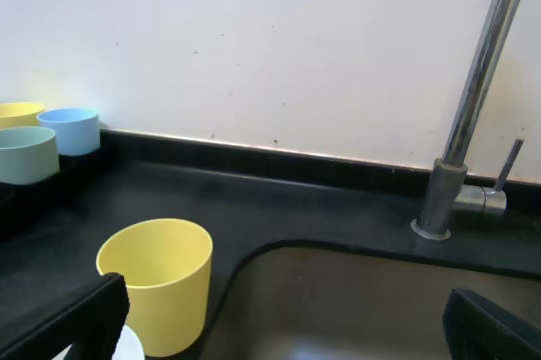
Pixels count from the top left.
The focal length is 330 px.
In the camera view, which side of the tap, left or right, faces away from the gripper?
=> right
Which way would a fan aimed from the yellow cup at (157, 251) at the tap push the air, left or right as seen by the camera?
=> right
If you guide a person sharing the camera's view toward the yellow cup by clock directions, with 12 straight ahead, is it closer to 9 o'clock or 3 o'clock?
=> 9 o'clock
